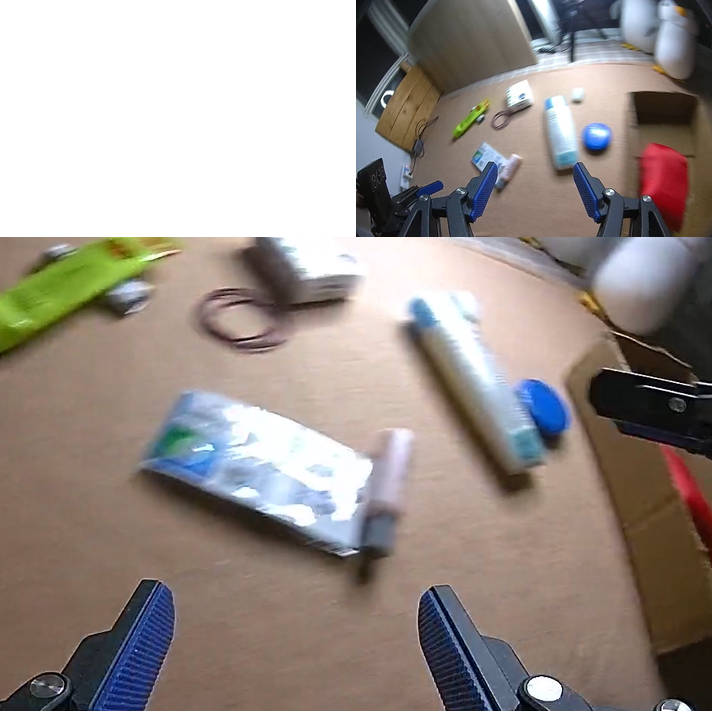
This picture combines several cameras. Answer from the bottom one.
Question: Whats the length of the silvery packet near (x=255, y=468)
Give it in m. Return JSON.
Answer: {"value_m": 0.112}

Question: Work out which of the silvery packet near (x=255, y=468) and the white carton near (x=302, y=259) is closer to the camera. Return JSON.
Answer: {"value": "silvery packet"}

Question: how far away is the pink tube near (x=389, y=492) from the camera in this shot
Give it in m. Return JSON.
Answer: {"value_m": 0.244}

